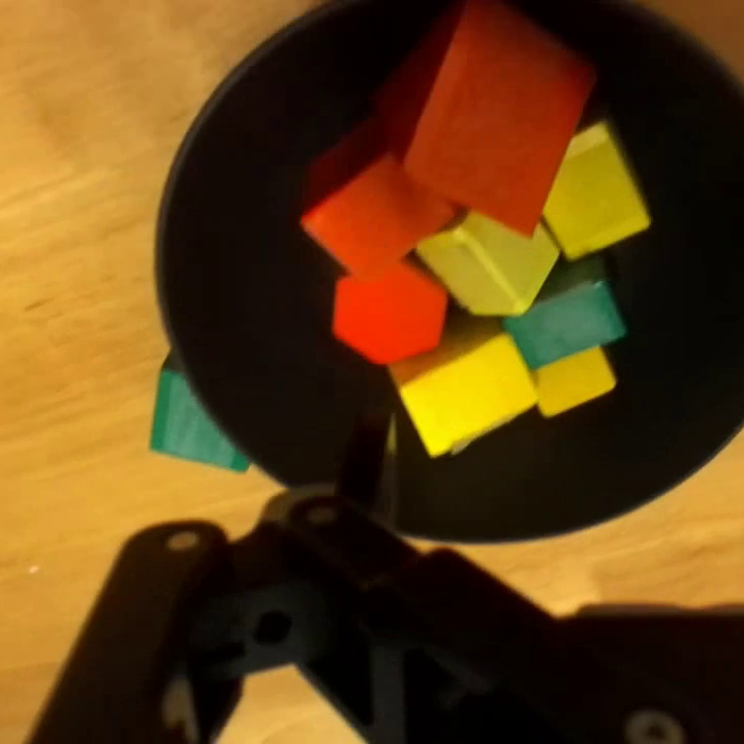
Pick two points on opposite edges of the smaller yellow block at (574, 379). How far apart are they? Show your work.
Actual size ≈ 2.6 cm
Endpoints: (538, 395), (610, 365)
Size in pixels = √((610 − 538)² + (395 − 365)²) = 78 px
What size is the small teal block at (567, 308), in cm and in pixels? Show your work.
Actual size ≈ 3.5 cm
Endpoints: (506, 330), (612, 293)
Size in pixels = √((612 − 506)² + (330 − 293)²) = 112 px
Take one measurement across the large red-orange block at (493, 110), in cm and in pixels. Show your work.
Actual size ≈ 4.8 cm
Endpoints: (407, 59), (565, 153)
Size in pixels = √((565 − 407)² + (153 − 59)²) = 184 px
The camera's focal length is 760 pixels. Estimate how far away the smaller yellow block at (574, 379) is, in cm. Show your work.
Depth = focal length × actual size ÷ size in pixels = 760 × 2.6 ÷ 78 = 25.3 cm
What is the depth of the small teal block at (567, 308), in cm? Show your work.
Depth = focal length × actual size ÷ size in pixels = 760 × 3.5 ÷ 112 = 23.8 cm
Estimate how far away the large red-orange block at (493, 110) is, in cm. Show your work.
Depth = focal length × actual size ÷ size in pixels = 760 × 4.8 ÷ 184 = 19.8 cm
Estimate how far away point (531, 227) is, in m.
0.198
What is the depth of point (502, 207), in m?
0.193
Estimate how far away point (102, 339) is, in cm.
29.1
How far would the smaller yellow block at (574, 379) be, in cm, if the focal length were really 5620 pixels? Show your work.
Depth = focal length × actual size ÷ size in pixels = 5620 × 2.6 ÷ 78 = 187.3 cm
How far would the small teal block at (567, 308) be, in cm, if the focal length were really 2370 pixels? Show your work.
Depth = focal length × actual size ÷ size in pixels = 2370 × 3.5 ÷ 112 = 74.1 cm
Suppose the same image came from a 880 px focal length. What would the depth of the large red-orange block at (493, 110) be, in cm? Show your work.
Depth = focal length × actual size ÷ size in pixels = 880 × 4.8 ÷ 184 = 23.0 cm
